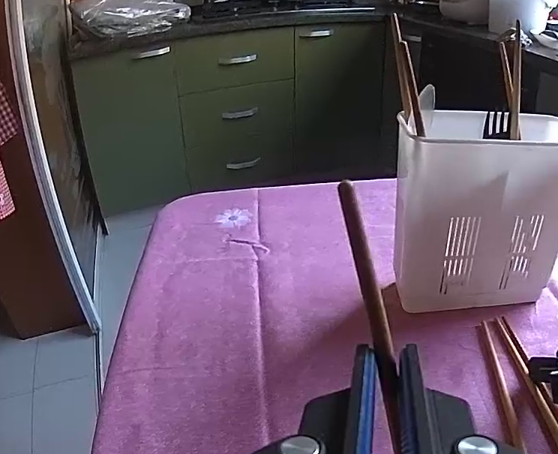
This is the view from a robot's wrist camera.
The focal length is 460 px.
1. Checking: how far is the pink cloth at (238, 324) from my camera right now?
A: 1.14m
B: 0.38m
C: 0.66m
B
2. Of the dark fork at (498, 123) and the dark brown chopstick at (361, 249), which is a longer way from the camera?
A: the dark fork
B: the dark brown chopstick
A
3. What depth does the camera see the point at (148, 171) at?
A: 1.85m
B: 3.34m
A
